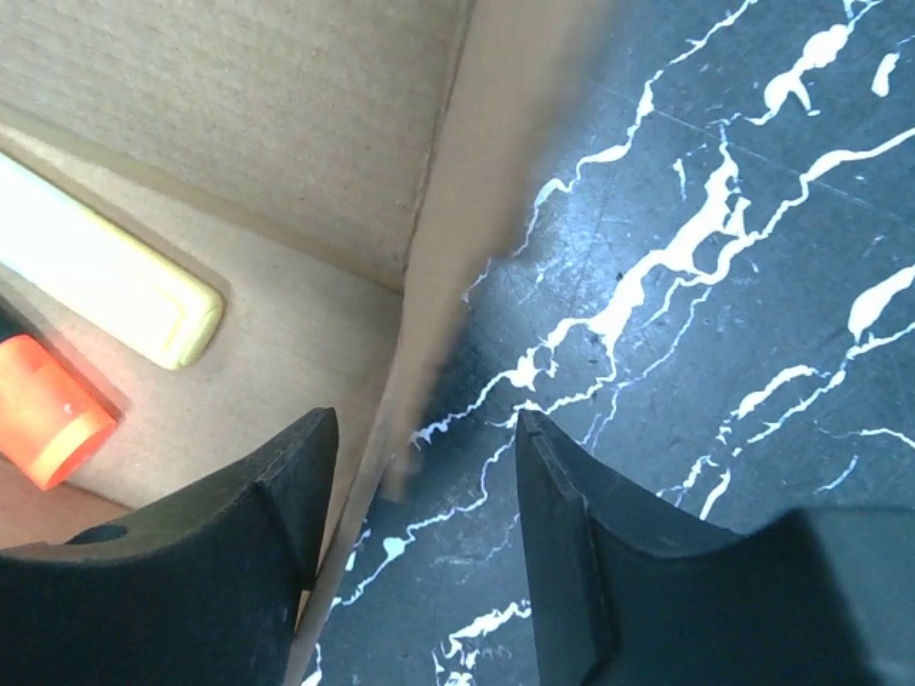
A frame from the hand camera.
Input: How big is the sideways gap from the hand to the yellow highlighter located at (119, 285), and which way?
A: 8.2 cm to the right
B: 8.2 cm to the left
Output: B
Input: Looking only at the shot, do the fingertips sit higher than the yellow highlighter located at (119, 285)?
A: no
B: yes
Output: A
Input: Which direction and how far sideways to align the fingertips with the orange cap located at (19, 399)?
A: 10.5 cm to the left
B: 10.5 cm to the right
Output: A
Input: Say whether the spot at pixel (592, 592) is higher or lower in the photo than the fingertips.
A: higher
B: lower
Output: B
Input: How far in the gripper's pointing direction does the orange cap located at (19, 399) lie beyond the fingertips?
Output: 1.1 cm
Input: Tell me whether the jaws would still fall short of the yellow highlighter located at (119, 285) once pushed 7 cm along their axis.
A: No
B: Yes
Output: A
